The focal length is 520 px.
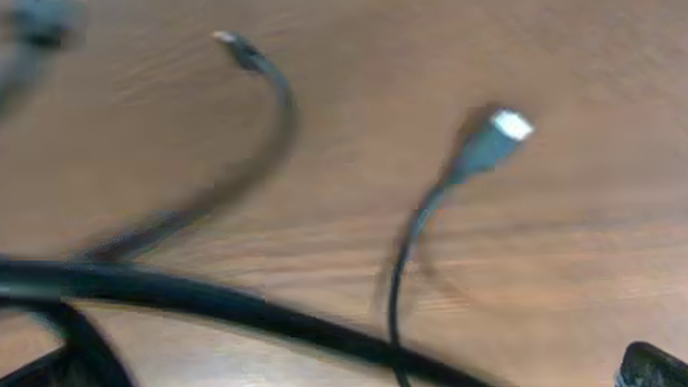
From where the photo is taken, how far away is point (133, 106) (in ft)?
1.378

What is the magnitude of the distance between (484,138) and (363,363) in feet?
0.511

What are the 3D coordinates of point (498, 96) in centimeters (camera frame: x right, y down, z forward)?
(8.8, -5.5, 29.2)

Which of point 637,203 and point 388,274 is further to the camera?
point 388,274

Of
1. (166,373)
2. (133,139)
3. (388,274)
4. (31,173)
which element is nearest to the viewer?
(388,274)

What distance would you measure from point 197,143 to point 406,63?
0.169 meters

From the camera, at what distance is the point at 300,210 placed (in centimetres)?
34.7

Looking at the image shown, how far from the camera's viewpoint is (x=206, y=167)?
1.260 ft

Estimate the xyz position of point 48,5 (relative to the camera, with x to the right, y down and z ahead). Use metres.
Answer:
(-0.266, -0.169, 0.471)

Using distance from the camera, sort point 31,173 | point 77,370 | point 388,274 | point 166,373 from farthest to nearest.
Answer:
point 31,173 → point 166,373 → point 388,274 → point 77,370

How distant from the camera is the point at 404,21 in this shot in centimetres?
31.9

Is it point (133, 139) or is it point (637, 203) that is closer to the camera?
point (637, 203)

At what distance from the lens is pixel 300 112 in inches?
13.78

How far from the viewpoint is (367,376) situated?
32.1 cm

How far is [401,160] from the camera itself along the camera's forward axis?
1.039 feet

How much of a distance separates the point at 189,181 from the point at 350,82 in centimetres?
14.6

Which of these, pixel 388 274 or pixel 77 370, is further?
pixel 388 274

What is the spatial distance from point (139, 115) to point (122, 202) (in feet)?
0.231

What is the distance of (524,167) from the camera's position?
28.4 cm

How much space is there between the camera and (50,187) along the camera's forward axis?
0.460m

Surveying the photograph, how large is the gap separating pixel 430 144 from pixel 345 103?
0.064 metres

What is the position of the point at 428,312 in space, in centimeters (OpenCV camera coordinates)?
(5.0, 7.0, 30.5)

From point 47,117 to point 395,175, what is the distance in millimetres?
335
